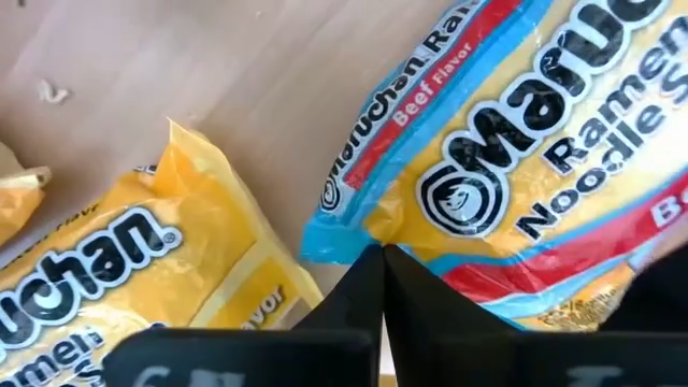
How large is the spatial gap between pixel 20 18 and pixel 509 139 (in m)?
0.136

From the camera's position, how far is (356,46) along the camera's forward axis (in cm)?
10.9

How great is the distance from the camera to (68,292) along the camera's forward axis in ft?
0.293

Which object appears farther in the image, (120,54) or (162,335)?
(120,54)

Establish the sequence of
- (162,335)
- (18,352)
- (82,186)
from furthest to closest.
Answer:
(82,186)
(18,352)
(162,335)

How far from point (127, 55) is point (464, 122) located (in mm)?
98

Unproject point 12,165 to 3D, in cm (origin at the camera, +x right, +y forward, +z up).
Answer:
(-10.0, 10.3, 1.0)

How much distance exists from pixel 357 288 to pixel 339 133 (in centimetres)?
5.9

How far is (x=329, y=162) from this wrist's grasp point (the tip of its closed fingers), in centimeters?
3.6

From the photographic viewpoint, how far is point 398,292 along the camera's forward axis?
0.081 metres

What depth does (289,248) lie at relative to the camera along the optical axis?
128 millimetres

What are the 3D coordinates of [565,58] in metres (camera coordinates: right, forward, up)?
(0.057, 0.089, 0.036)

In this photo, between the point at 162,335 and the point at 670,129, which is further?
the point at 670,129

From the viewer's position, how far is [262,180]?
118 millimetres

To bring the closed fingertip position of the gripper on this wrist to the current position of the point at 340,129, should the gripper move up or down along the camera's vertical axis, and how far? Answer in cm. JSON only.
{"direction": "up", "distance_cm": 4.2}

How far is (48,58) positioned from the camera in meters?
0.097

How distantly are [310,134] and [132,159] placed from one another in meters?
0.057

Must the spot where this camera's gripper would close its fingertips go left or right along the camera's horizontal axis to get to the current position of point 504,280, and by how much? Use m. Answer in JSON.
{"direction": "right", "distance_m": 0.038}

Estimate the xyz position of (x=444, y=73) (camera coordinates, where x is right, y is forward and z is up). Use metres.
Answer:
(0.026, 0.092, 0.033)

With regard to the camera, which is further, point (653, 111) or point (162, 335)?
point (653, 111)

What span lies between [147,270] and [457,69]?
0.098m

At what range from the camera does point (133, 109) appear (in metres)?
0.105

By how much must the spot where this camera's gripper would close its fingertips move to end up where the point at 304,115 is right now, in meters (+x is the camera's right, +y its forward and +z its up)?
(-0.024, 0.003, 0.045)

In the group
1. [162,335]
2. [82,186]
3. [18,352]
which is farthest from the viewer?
[82,186]

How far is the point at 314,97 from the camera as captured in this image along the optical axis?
11.2 cm

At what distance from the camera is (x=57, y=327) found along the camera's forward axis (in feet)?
0.295

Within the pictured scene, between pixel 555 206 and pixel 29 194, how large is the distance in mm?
148
